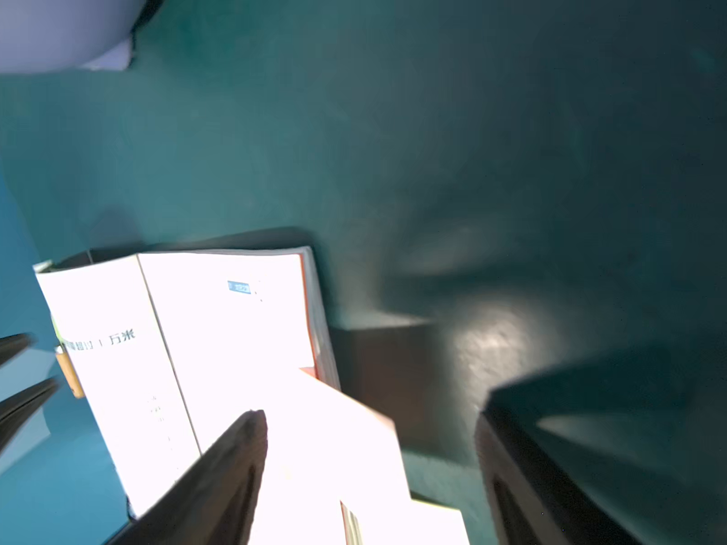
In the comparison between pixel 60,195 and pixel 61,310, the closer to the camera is pixel 61,310.
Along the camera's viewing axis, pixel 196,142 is 142mm out.
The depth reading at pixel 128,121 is 177mm.
